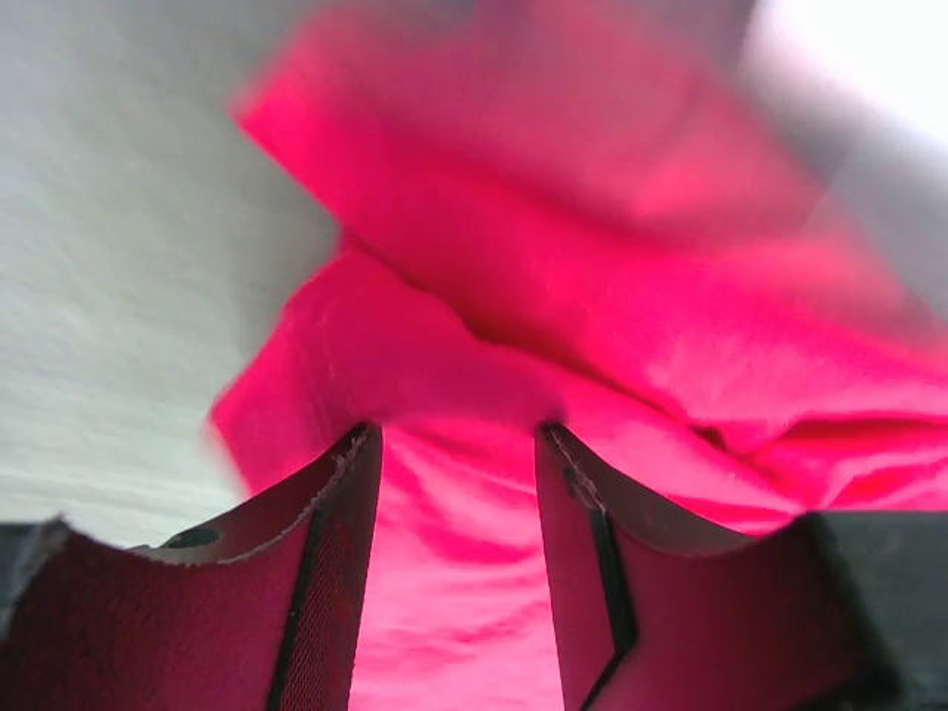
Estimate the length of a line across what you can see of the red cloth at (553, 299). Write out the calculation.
True span ≈ 16.5 cm
Endpoints: (236, 464), (800, 172)
Span in the image = √((800 - 236)² + (464 - 172)²) = 635 px
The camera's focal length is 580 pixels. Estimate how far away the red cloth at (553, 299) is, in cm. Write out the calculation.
Distance = focal length × true span / span in the image = 580 × 16.5 / 635 = 15.1 cm
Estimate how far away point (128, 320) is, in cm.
13.2
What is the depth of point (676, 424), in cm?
16.6
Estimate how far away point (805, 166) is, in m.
0.150
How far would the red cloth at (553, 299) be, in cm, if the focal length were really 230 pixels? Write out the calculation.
Distance = focal length × true span / span in the image = 230 × 16.5 / 635 = 6.0 cm
